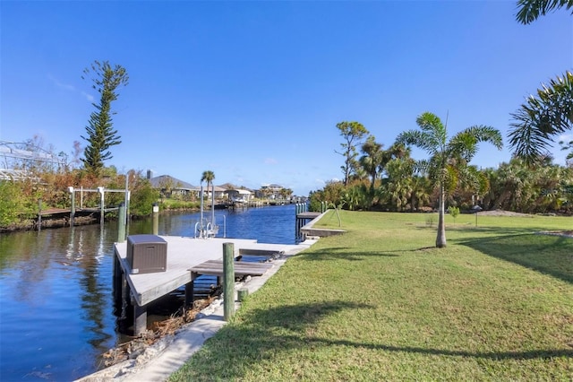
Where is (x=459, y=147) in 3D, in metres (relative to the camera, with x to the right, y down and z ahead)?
(4.31, -1.08, 8.45)

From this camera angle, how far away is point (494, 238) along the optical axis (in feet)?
34.9

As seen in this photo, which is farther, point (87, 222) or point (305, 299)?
point (87, 222)

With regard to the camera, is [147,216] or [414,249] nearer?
[414,249]

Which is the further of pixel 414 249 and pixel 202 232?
pixel 202 232

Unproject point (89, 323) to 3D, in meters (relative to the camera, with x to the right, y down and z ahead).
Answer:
(-3.97, 2.66, 6.84)

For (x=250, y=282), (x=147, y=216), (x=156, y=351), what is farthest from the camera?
(x=147, y=216)

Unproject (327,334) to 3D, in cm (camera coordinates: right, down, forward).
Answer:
(46, 161, 384)

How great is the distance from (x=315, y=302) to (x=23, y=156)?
105 feet

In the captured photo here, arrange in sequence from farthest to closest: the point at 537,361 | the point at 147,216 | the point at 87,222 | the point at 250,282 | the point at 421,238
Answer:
the point at 147,216
the point at 87,222
the point at 421,238
the point at 250,282
the point at 537,361

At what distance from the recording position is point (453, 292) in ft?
16.9

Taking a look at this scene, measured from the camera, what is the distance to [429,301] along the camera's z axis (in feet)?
15.7

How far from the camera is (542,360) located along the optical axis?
316 centimetres

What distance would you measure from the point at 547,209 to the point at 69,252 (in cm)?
3309

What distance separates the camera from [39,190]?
24.9 meters

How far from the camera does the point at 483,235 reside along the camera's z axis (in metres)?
12.1

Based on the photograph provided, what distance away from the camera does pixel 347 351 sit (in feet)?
11.2

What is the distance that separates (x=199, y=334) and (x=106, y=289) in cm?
659

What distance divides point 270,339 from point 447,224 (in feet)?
51.9

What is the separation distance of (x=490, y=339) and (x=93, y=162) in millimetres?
36611

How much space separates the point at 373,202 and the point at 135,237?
82.0ft

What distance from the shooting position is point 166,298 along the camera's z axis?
8367 mm

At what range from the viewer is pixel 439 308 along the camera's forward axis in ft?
14.9
